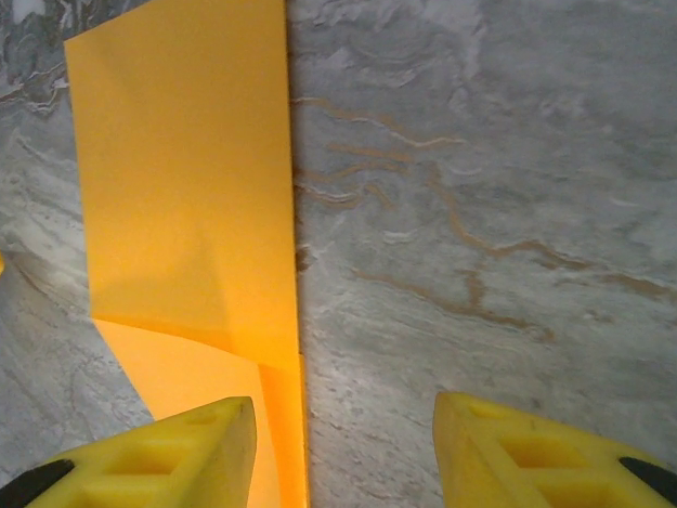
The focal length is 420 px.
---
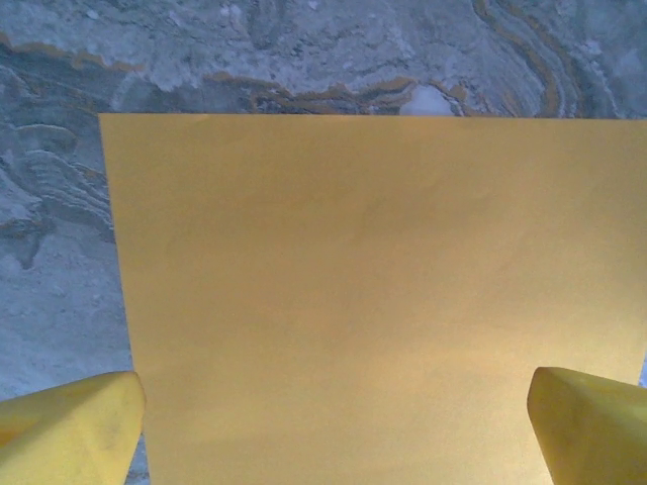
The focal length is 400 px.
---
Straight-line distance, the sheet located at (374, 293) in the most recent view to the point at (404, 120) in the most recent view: 2.3 inches.
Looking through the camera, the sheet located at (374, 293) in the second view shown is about 5.5 inches away.
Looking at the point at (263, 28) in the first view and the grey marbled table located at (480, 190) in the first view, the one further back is the point at (263, 28) in the first view.
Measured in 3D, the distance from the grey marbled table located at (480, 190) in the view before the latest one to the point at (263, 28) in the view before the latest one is 2.8 inches.
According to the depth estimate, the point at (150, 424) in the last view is 5.7 inches from the camera.
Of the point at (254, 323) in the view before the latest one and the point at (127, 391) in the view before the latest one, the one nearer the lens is the point at (254, 323) in the view before the latest one.
